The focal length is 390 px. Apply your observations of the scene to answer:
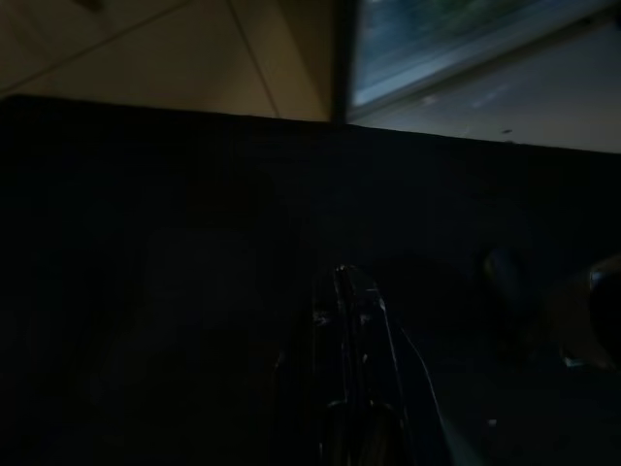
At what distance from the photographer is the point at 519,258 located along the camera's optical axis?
0.659 metres

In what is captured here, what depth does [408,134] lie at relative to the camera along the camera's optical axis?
66.4cm

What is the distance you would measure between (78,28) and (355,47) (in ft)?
2.182

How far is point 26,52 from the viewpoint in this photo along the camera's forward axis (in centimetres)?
78.9

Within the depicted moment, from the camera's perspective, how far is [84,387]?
73.1 centimetres

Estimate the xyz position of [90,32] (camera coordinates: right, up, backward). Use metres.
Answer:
(-0.453, 0.414, -0.789)

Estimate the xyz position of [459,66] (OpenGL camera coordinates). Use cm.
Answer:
(24.6, 27.7, -63.8)

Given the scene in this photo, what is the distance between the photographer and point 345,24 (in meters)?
0.382

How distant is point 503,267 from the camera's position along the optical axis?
2.134ft

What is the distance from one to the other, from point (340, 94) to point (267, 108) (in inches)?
7.41

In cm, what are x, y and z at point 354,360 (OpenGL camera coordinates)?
(0.8, -2.4, -7.2)

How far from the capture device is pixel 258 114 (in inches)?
27.50

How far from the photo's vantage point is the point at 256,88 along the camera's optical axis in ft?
2.306

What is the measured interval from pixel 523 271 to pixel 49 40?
102.1cm

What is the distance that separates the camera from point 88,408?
726mm

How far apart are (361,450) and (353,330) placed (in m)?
0.022

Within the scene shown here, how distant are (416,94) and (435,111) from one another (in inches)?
1.69

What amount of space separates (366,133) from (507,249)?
31.5 cm
